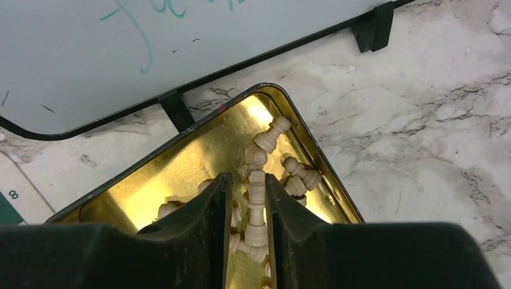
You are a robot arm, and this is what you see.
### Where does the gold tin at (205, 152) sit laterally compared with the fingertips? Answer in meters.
0.033 meters to the left

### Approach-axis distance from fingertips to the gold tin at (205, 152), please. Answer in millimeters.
42 millimeters

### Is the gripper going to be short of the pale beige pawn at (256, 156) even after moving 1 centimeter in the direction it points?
yep

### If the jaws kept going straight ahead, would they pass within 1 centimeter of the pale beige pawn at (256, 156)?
nope

